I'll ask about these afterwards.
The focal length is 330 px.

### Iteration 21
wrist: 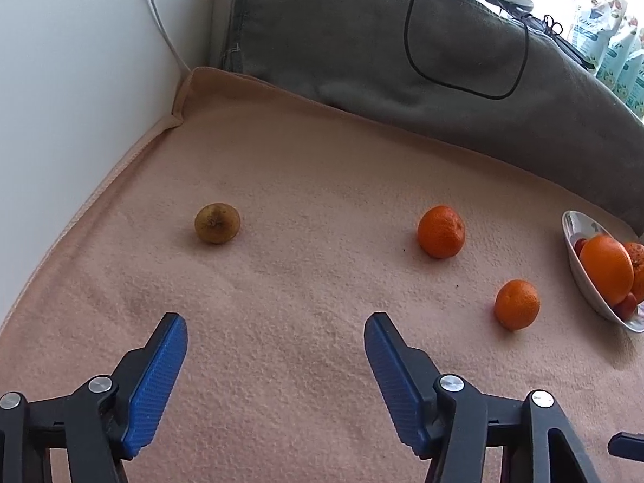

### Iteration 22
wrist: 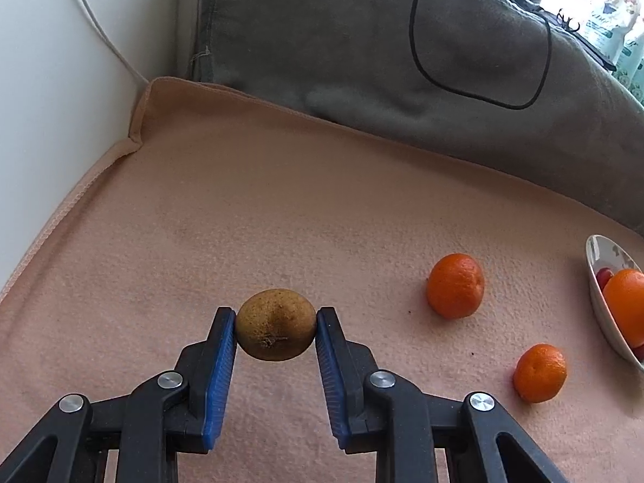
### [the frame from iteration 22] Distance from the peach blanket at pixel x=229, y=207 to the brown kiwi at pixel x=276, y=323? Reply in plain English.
roughly 135 mm

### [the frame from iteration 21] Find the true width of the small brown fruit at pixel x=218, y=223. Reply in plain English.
30 mm or so.

